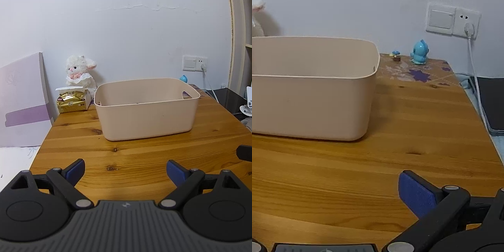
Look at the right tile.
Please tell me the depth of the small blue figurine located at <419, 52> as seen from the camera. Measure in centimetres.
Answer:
73.9 centimetres.
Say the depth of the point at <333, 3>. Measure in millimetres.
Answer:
718 millimetres.
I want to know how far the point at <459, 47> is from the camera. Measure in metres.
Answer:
0.806 metres.
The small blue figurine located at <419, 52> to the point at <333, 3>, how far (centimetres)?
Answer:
30.0 centimetres.
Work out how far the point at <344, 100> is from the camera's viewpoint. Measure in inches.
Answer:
14.2 inches.
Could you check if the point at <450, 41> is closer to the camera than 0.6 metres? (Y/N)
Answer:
N.
